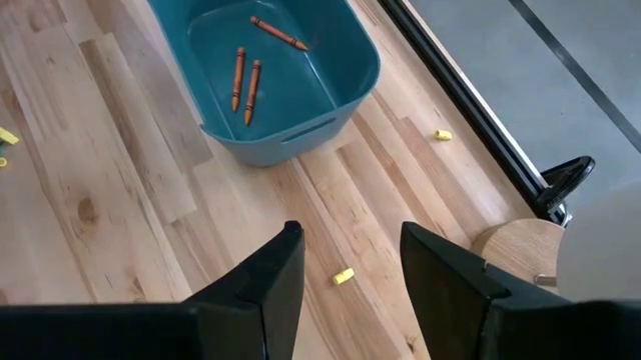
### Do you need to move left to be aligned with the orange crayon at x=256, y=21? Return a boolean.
true

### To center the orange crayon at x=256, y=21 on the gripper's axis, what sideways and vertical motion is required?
left: 108 millimetres, up: 106 millimetres

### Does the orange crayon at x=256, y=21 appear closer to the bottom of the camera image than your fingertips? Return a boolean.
false

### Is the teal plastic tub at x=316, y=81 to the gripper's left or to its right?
left

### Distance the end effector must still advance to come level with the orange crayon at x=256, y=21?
406 millimetres

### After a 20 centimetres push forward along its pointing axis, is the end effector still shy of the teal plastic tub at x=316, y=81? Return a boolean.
true

